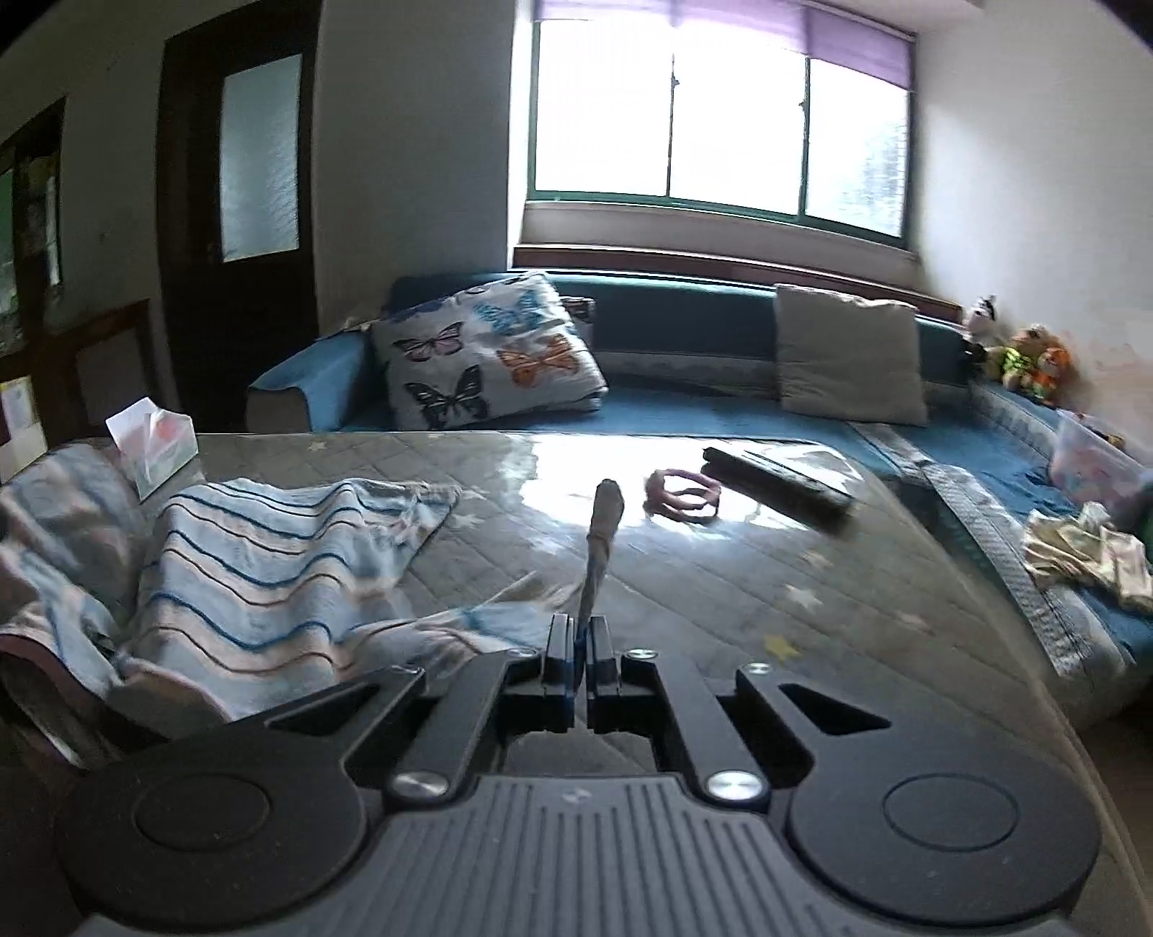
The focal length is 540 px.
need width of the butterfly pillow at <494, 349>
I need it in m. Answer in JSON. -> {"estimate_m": 0.601}
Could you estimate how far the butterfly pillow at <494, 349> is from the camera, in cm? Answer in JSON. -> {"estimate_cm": 153.8}
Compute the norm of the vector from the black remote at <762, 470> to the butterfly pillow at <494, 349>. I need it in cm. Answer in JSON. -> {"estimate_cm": 118.4}
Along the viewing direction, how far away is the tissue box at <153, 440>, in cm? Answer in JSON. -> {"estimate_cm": 46.6}
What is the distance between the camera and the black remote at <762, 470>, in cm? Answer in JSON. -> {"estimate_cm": 51.3}
